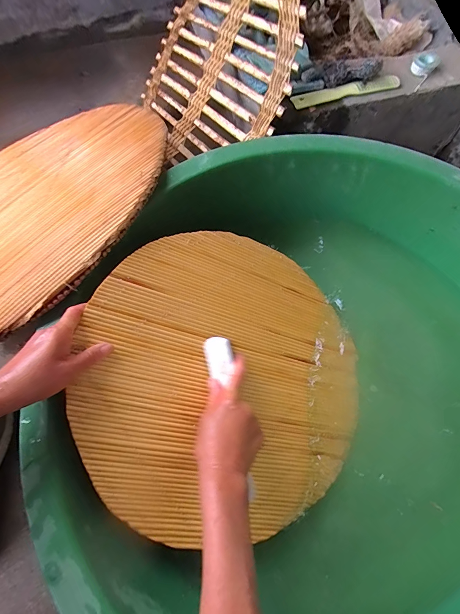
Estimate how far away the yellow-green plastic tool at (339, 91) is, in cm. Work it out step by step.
Edges: (292, 103), (399, 80)
Actual span across the view ≈ 20.2 cm
Span in pixels = √((399 - 292)² + (103 - 80)²) = 109 px
Focal length ≈ 300 px
Depth = focal length · actual span / span in pixels = 300 · 20.2 / 109 = 55.6 cm
